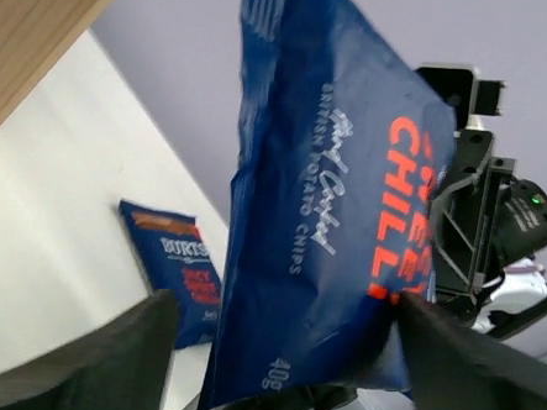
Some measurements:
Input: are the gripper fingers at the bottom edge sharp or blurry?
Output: blurry
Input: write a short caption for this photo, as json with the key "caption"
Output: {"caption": "a gripper's view of a dark blue chip packet up close, with another packet lying on a white surface"}
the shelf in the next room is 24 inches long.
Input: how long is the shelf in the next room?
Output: 24 inches
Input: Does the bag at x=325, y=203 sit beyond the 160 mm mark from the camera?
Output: no
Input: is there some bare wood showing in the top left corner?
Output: yes, there is
